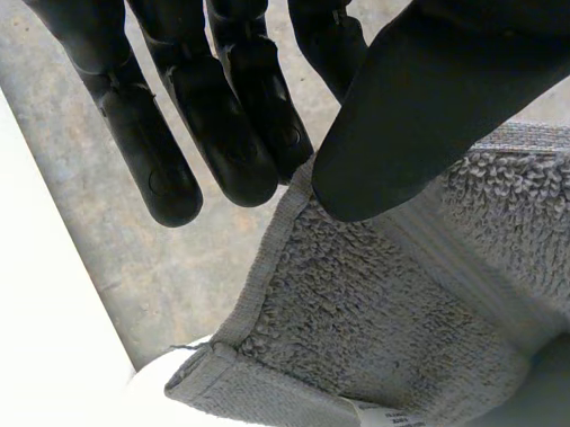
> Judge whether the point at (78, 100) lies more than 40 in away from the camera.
no
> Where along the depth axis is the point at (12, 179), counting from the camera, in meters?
Looks like 0.614 m.
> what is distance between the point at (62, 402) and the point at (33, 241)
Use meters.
Best guess: 0.213 m.
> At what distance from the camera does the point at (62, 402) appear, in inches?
Depth: 21.2 in.
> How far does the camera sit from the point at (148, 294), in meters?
About 0.714 m from the camera.
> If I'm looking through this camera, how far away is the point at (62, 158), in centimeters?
The camera is 69.1 cm from the point at (62, 158).
